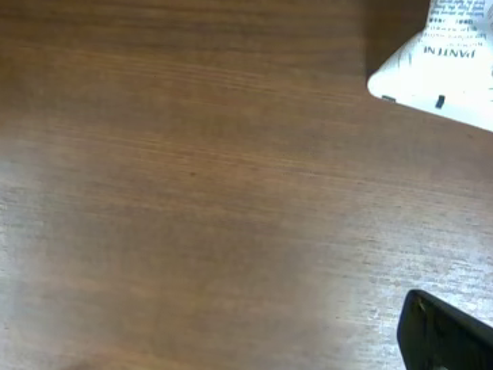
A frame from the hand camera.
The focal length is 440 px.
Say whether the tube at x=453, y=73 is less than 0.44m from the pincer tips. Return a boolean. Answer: true
